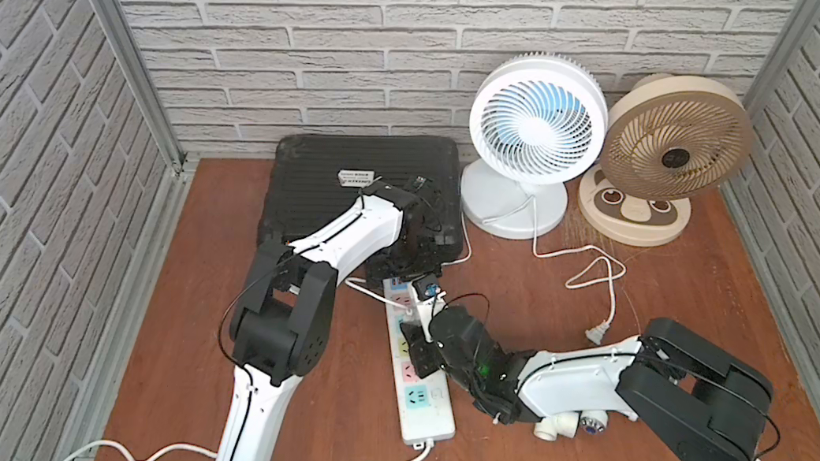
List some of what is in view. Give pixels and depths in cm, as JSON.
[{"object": "white fan cable with plug", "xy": [598, 336], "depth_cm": 94.3}, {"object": "black plastic tool case", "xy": [311, 176], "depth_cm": 108.8}, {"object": "beige bear desk fan", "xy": [671, 141], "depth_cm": 92.0}, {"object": "white desk fan", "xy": [535, 134], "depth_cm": 93.8}]
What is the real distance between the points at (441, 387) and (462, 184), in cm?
41.6
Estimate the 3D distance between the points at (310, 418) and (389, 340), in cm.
17.0
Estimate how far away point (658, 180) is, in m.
0.98
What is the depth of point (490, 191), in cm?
111.9
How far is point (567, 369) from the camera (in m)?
0.61
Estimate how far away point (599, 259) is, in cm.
94.2
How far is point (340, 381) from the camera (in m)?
0.92
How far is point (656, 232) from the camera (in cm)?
109.8
